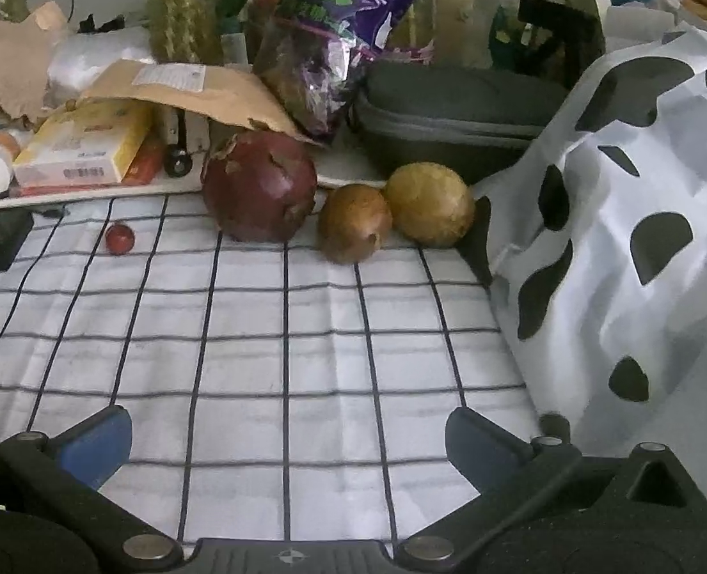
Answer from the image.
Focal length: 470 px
Operator: I'd like the distance from the camera to the small red fruit at (119, 238).
Robot: 12 inches
Operator: Tell me the distance from the camera to the pomegranate at (260, 186).
Robot: 11 inches
Operator: Measure how much further back pixel (314, 245) is relative to pixel (316, 422).
Robot: 4 inches
Operator: Please tell me whether pixel (212, 459) or the checked cloth at (297, 349) is farther from the camera.
Robot: The checked cloth at (297, 349)
Operator: Please determine whether pixel (121, 289) is closer to the camera than pixel (601, 474).
Robot: No
